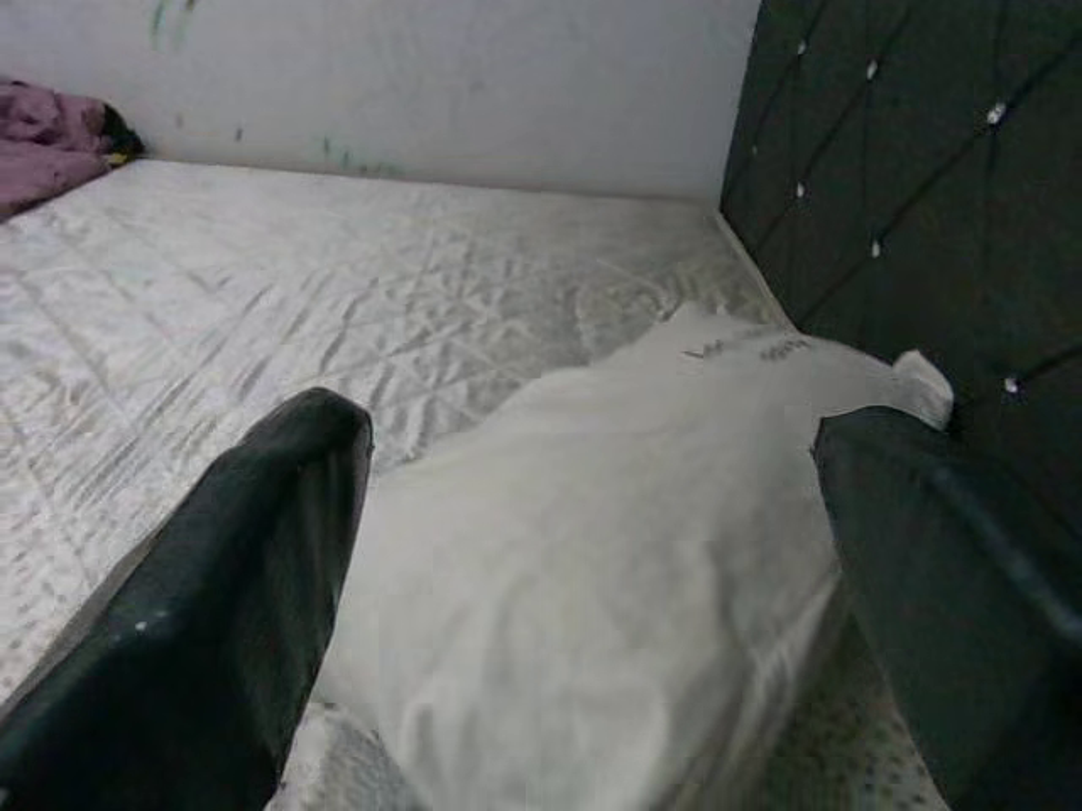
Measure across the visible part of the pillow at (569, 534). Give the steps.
Real span ≈ 29.1 cm
Endpoints: (425, 459), (813, 663)
Span in pixels = √((813 - 425)² + (663 - 459)²) = 438 px
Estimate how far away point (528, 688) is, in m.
0.35
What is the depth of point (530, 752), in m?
0.33
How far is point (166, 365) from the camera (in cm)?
80.9
